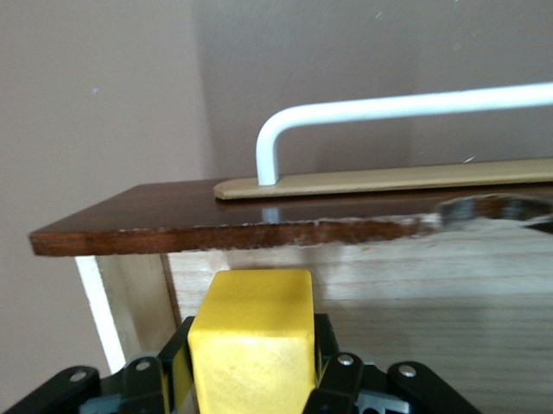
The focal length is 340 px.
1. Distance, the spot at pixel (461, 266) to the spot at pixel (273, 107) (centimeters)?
It comes to 17.7 centimeters.
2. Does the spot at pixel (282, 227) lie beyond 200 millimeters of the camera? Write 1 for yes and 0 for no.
0
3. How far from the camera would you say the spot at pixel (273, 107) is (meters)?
Roughly 0.268 meters from the viewpoint.
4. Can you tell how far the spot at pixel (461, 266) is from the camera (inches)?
Roughly 6.7 inches.
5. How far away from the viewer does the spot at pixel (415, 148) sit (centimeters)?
Roughly 26.6 centimeters.
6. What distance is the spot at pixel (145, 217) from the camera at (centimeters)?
12.1 centimeters from the camera.
